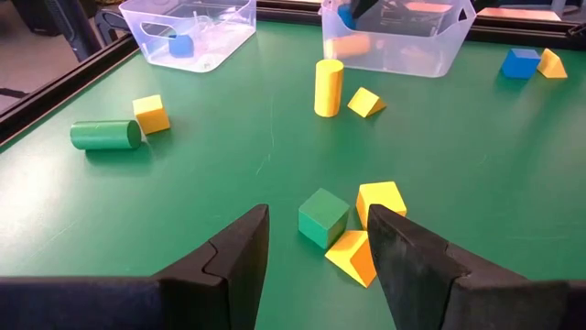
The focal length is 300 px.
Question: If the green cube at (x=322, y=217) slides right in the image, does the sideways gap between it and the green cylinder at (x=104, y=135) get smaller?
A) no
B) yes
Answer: A

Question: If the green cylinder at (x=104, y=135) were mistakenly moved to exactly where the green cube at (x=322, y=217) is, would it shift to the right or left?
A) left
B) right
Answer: B

